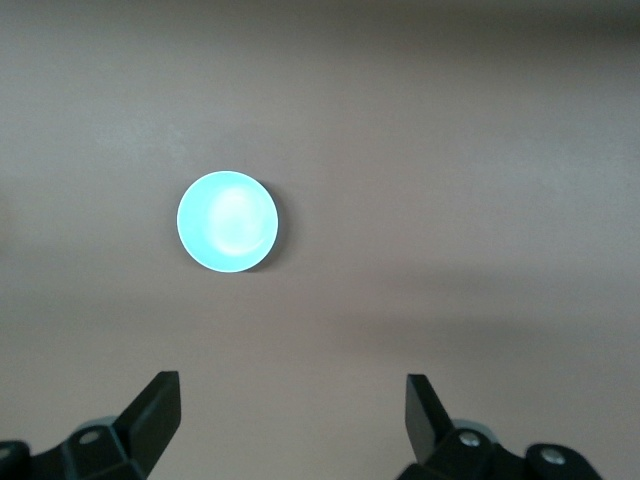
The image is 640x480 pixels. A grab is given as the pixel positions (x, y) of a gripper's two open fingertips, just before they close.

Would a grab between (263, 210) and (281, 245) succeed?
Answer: No

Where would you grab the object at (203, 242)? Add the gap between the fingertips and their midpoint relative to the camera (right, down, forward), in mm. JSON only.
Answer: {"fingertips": [[221, 165], [227, 197]], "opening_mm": 40, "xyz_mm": [-122, -74, 481]}

